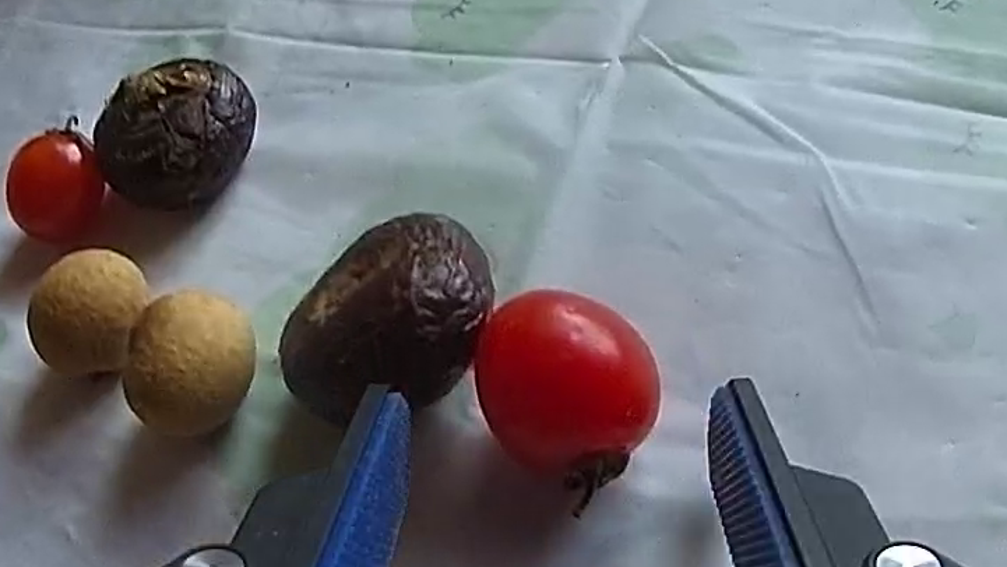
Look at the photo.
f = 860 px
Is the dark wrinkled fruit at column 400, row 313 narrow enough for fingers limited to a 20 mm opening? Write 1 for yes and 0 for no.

0

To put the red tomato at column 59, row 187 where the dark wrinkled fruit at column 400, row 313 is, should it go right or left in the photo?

Right

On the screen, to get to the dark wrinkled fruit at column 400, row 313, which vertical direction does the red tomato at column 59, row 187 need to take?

Down

